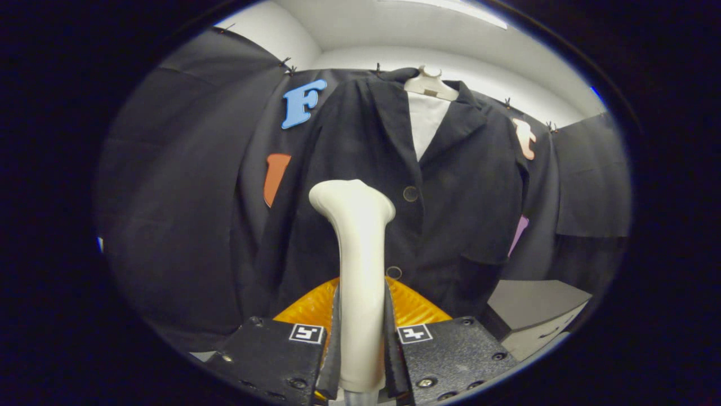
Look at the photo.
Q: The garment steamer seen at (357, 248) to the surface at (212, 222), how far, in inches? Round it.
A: 34 in
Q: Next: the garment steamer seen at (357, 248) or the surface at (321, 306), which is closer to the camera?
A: the surface at (321, 306)
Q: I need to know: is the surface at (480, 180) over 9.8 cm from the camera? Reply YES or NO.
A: YES
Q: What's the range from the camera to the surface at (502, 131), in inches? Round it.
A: 10 in
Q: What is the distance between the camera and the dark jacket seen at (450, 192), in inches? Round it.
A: 9 in
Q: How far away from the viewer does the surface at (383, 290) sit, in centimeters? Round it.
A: 11 cm
